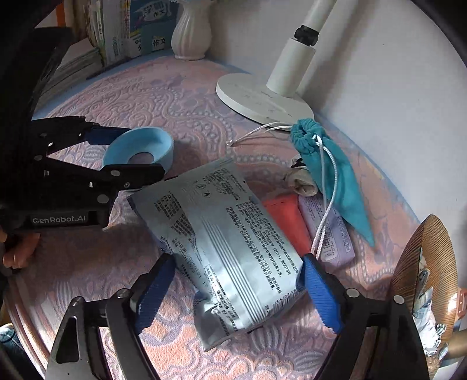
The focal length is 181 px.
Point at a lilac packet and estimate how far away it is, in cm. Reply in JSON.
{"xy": [330, 234], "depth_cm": 13.9}
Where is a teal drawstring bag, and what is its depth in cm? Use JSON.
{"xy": [330, 166], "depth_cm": 11.2}
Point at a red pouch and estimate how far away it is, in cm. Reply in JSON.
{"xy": [284, 217], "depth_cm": 14.1}
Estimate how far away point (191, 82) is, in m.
0.234
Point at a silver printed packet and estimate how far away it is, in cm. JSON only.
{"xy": [230, 242], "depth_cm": 10.3}
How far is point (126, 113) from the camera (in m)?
0.183
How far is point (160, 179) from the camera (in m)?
0.134
